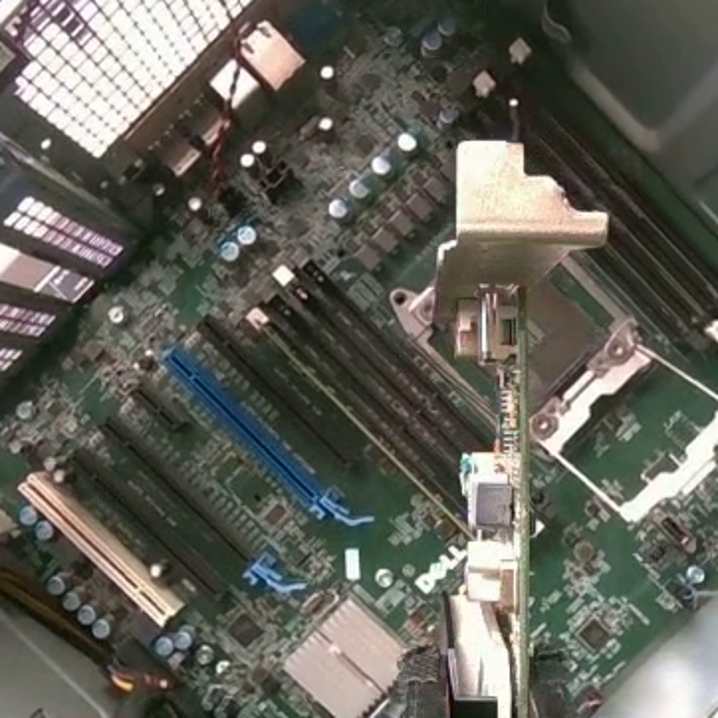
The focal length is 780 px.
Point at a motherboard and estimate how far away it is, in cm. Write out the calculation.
Location: (233, 477)
Opposite edges: (160, 188), (631, 660)
Apparent size = √((631 - 160)² + (660 - 188)²) = 667 px
Physical size ≈ 29.4 cm
Distance = focal length · physical size / apparent size = 780 · 29.4 / 667 = 34.4 cm
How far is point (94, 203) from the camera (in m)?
0.29
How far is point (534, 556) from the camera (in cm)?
35.3
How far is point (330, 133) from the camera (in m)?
0.33
